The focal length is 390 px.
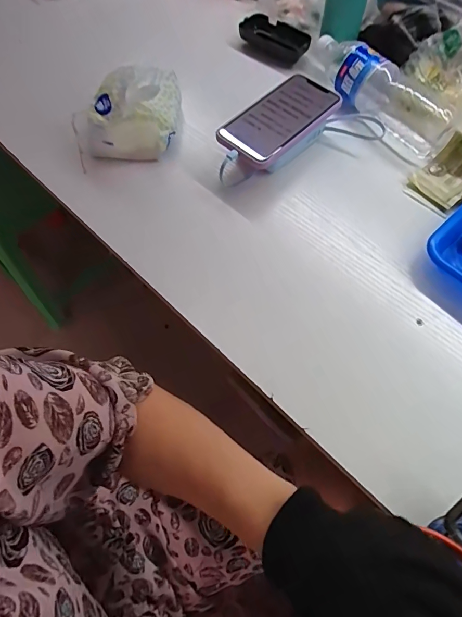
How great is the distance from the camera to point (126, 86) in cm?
45.7

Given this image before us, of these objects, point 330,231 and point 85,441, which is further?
point 330,231

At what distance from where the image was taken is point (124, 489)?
46.3cm

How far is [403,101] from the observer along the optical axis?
539 millimetres

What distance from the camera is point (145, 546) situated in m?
0.437

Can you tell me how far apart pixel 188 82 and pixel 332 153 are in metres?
0.501

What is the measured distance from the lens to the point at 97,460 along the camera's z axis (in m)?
0.299

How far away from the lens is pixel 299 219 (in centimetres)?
46.3

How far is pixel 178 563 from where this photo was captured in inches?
16.92

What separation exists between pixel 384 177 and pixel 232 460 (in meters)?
0.467

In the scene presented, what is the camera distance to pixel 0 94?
0.720 metres

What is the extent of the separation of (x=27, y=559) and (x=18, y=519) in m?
0.035

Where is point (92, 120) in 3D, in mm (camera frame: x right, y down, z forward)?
(-165, -224, 460)

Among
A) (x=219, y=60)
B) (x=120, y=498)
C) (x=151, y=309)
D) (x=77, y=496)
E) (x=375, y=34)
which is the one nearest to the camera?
(x=77, y=496)

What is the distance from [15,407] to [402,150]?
54.9 cm

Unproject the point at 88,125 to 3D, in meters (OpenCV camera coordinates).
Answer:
(-0.173, -0.222, 0.468)

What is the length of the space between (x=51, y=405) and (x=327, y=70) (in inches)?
22.83

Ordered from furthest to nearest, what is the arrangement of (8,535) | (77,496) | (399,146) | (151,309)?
(151,309) → (399,146) → (77,496) → (8,535)

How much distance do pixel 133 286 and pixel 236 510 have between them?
1.084 meters

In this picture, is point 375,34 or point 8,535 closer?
point 8,535

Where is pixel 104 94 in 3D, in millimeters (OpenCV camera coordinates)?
(-152, -257, 463)

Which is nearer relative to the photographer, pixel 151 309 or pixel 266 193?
pixel 266 193

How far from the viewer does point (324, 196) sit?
1.878 ft
